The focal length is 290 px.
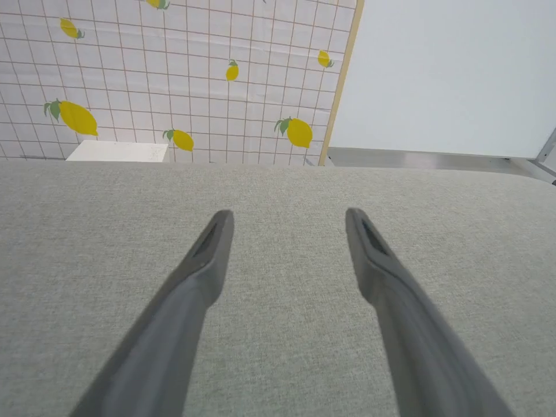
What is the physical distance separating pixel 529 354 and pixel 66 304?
0.30 meters

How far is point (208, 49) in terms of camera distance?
26.61 inches

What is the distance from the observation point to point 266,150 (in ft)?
2.87

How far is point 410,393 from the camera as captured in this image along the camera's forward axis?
0.06 m

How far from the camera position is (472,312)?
204 millimetres

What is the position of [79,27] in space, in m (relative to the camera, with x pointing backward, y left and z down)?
(-0.604, 0.447, -0.407)

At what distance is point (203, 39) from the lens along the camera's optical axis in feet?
2.17

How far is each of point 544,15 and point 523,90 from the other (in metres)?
0.28

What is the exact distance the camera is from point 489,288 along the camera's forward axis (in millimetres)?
224

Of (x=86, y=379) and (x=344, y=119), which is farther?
(x=344, y=119)

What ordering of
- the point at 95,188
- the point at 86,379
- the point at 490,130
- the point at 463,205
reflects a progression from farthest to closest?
the point at 490,130 > the point at 463,205 > the point at 95,188 > the point at 86,379

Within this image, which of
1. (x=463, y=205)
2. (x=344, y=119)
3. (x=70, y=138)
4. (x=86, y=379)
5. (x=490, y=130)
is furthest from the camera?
(x=490, y=130)

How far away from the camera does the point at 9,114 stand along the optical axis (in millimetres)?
693

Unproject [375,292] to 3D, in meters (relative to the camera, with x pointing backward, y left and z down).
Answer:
(-0.088, -0.030, 0.026)

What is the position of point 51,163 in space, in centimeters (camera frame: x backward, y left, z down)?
(-29.9, 24.5, -4.9)

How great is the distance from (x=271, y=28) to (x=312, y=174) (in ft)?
1.69

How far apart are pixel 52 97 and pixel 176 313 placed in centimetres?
87.3

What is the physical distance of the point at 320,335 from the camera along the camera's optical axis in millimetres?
174

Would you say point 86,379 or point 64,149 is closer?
point 86,379

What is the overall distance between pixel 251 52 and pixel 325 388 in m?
0.74

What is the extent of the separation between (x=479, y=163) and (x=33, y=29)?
166.6cm

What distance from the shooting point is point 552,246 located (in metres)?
0.29

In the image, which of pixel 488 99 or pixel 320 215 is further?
pixel 488 99
